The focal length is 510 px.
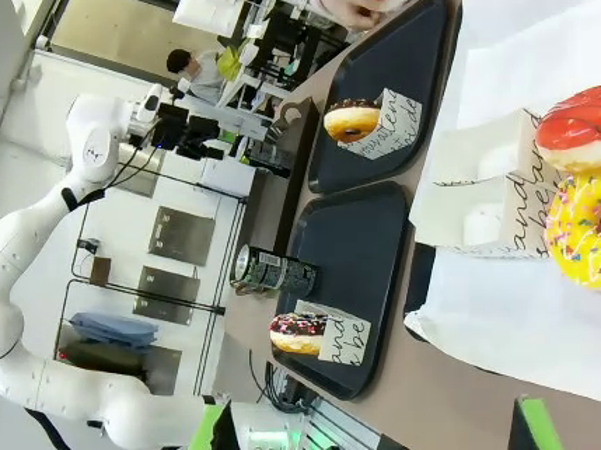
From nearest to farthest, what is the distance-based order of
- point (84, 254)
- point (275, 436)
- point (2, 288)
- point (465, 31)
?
point (465, 31) < point (2, 288) < point (275, 436) < point (84, 254)

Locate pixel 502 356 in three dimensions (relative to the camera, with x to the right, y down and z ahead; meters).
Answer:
(0.149, 0.097, 0.347)

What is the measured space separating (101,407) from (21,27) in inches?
147.24

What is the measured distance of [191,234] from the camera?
13.365 feet

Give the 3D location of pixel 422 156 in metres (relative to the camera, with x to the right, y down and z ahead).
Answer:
(0.138, -0.080, 0.566)

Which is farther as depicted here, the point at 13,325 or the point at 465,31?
the point at 13,325

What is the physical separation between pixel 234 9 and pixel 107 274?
220.5 centimetres

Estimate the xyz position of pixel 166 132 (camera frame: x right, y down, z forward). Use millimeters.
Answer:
(-269, -185, 979)

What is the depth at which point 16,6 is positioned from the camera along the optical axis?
11.150ft

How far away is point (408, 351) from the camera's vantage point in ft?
1.611

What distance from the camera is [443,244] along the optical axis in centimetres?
42.3

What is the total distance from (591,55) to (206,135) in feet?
2.555

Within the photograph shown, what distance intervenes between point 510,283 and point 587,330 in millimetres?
87

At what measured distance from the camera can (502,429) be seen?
1.134 feet

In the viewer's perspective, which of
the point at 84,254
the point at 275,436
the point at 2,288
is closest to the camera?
the point at 2,288

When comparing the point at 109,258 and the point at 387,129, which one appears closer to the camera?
the point at 387,129

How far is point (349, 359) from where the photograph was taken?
0.560 m

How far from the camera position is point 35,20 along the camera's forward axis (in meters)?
3.540

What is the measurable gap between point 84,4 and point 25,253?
384.4 cm

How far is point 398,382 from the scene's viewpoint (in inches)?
19.26

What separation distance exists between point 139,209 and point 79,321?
39.49 inches

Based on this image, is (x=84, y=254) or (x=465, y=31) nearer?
(x=465, y=31)

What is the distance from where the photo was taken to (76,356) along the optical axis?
365.2 centimetres
